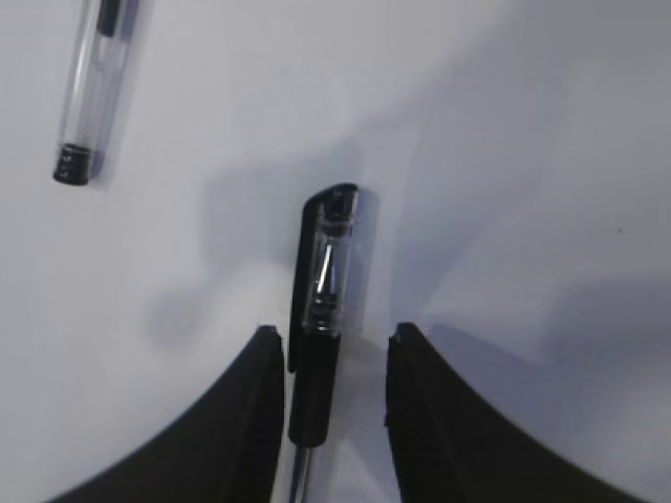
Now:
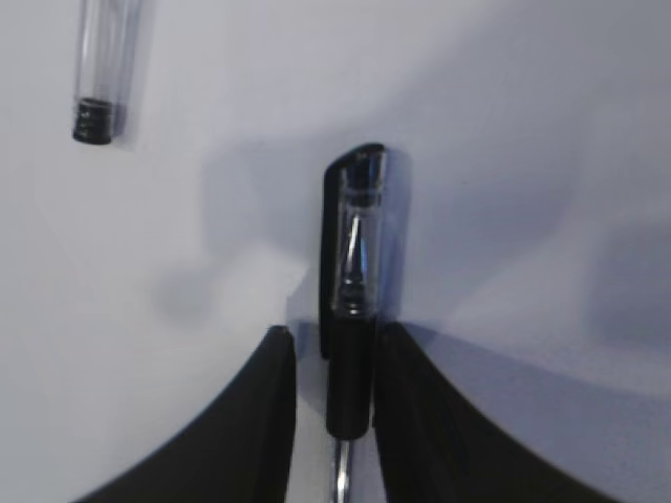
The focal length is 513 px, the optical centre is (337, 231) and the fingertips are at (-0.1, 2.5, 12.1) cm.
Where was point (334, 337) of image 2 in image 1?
[302, 351]
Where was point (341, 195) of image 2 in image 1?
[317, 225]
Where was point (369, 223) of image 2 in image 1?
[340, 251]
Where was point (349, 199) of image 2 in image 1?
[325, 229]
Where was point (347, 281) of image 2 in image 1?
[317, 301]
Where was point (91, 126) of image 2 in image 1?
[72, 168]
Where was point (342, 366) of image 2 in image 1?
[308, 378]
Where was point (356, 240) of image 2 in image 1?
[328, 265]
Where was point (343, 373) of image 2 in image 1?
[308, 385]
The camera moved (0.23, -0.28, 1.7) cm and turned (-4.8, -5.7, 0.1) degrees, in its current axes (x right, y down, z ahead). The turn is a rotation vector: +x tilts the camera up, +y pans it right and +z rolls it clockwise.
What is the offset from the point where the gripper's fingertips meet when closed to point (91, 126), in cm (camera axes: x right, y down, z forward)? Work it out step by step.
In image 1: (72, 168)
Lens distortion: small
With the camera's turn undone = (72, 168) rotated by (4.8, 5.7, -0.1) degrees = (131, 128)
Disparity in x = 131 − 91 = 40 px
Pixels from centre = 131 − 337 = -206 px
Depth = (focal length × move right − pixels from centre × move ahead) ÷ disparity = (513 × 0.23 − (-206) × 1.7) ÷ 40 = (117.99 − (-350.2)) ÷ 40 = 468.19 ÷ 40 = 11.7 cm
Right of the camera = (x − centre x) × depth ÷ focal length = (91 − 337) × 11.7 ÷ 513 = -5.6 cm
Down from the camera = (y − centre y) × depth ÷ focal length = (126 − 231) × 11.7 ÷ 513 = -2.4 cm
From the fingertips = (right, down, depth) − fingertips = (-5.6, -2.4, 11.7) − (-0.1, 2.5, 12.1) = (-5.5, -4.9, -0.4) cm
Between the fingers? no
